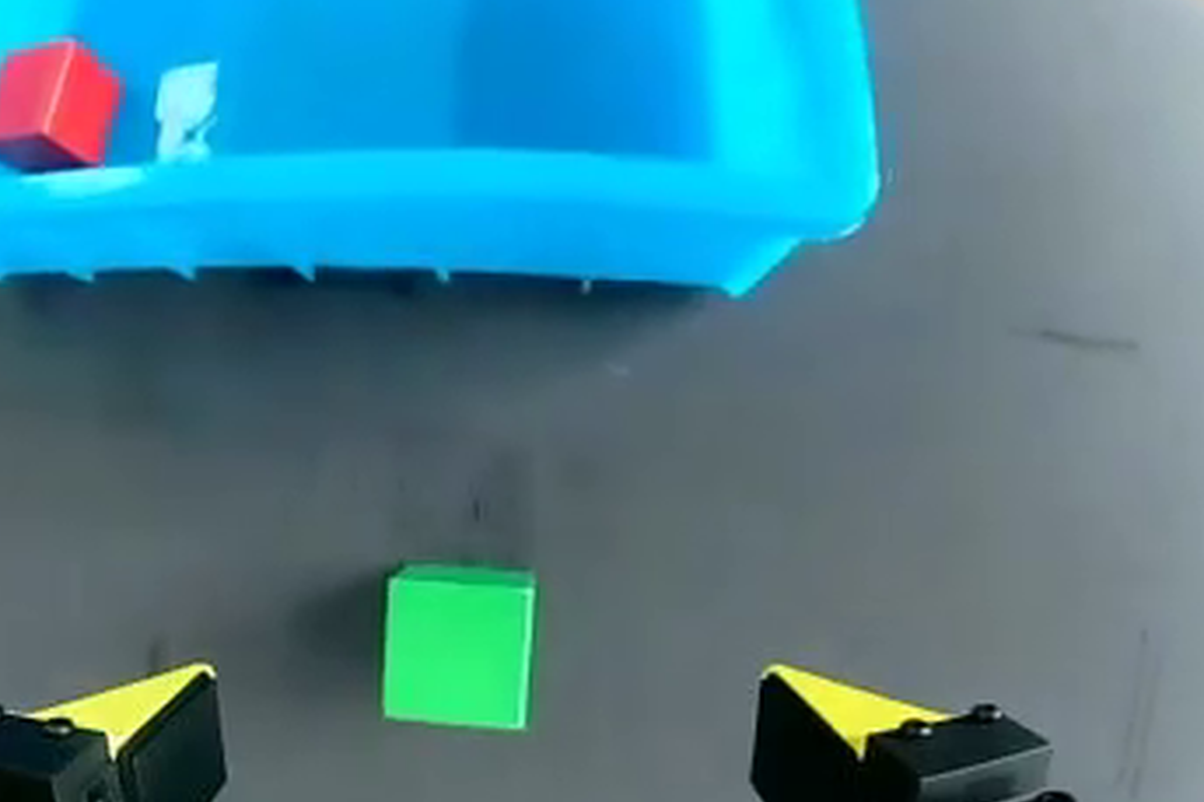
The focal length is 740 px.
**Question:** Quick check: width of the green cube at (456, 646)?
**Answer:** about 0.030 metres

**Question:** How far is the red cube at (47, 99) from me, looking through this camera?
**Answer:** about 0.155 metres

